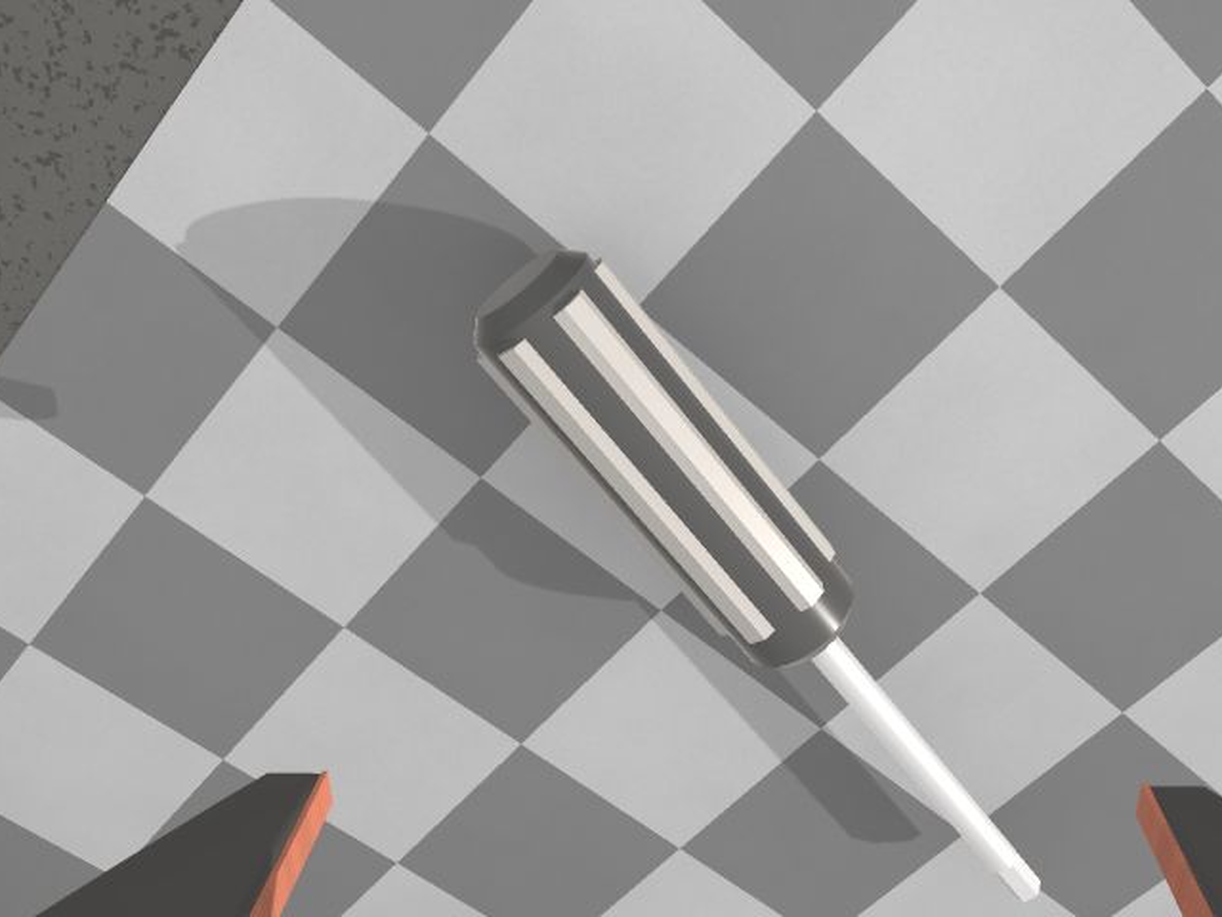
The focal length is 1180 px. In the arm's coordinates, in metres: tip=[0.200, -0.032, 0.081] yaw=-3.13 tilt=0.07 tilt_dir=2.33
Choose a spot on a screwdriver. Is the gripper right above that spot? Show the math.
Screwdriver: pixel (697, 497)
Spot straight below the gripper: (718, 597)
Error right in the image ≈ -0.003 m
Error up in the image ≈ 0.018 m
Image right, in the arm's axes = (cos(yaw), sin(yaw)) = (cos(-3.13), sin(-3.13)) = (-1.000, -0.012)
Image up, in the arm's axes = (-sin(yaw), cos(yaw)) = (0.012, -1.000)
Move = error right * image right + error up * image up = -0.003 * (-1.000, -0.012) + 0.018 * (0.012, -1.000) = (0.003, -0.018) m
New position = tip + move = (0.200, -0.032) + (0.003, -0.018) = (0.203, -0.050) m
Distance to move = sqrt(0.003^2 + (-0.018)^2) = 0.018 m
Lined up (within 0.02 m)? 0.018 < 0.02, so yes
